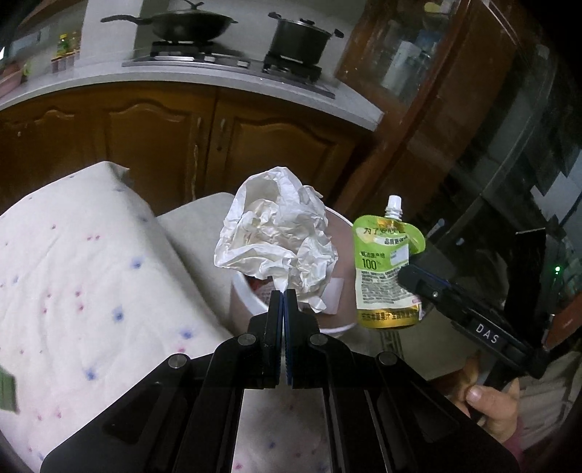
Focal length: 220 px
farther from camera (the pouch at (387, 265) vs the crumpled white paper wad at (278, 237)): pouch
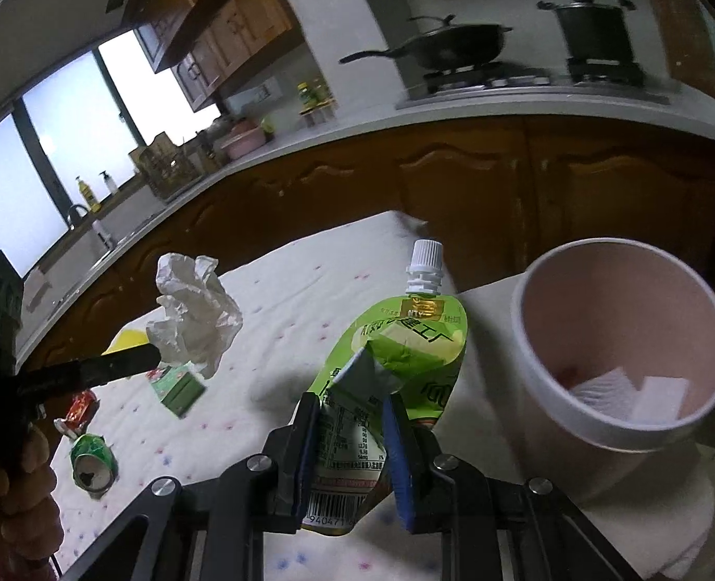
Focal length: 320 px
farther from camera (the green spouted juice pouch at (393, 357) vs the pink waste bin at (622, 337)): pink waste bin
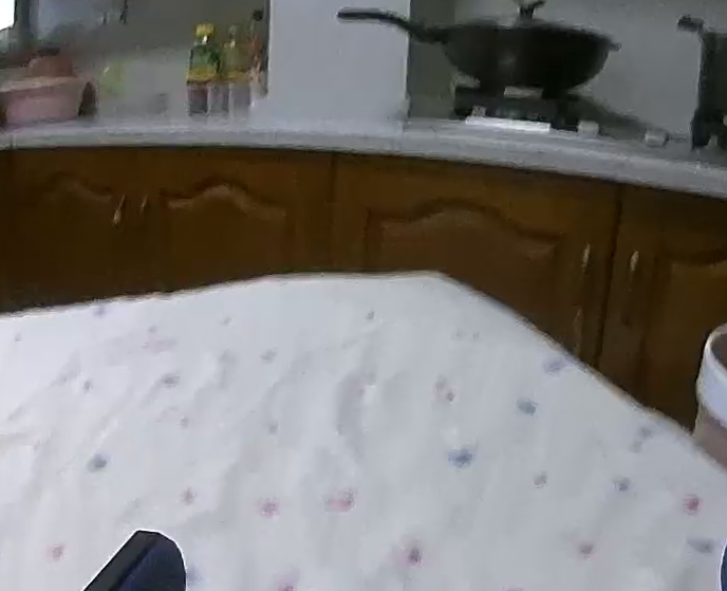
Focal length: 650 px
farther from camera (the cloth-covered table at (375, 456) vs the kitchen counter at (291, 144)): kitchen counter
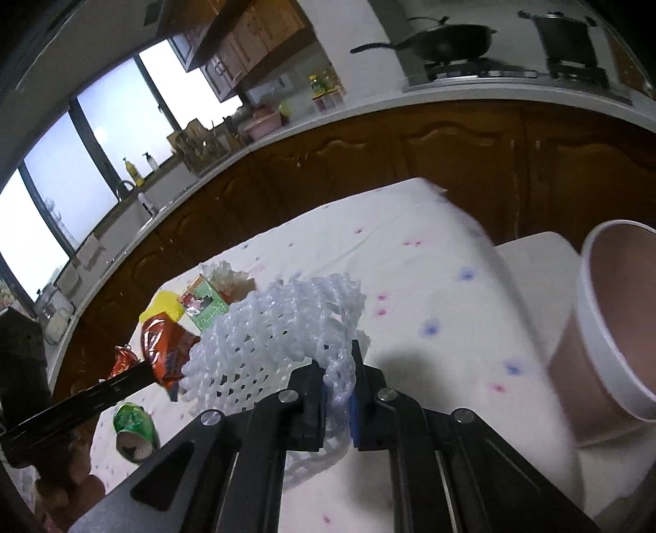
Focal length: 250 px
farther from camera (the spot at pixel (326, 250) vs the spot at pixel (304, 79)): spot at pixel (304, 79)
